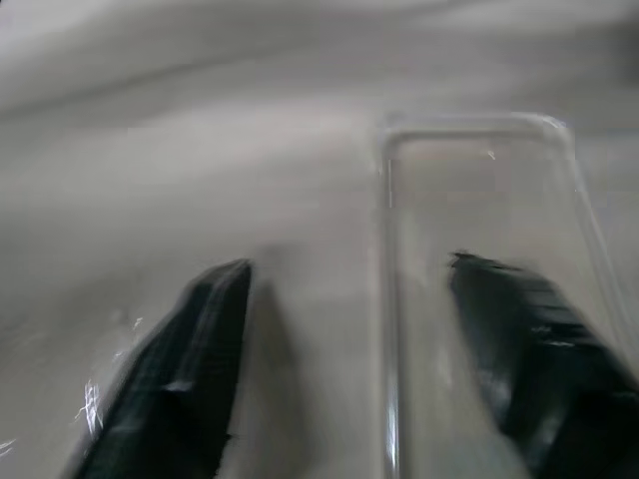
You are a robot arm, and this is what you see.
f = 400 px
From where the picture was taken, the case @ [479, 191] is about 4.8 in away.
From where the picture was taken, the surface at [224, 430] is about 2.8 in away.
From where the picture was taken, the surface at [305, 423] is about 3.5 in away.
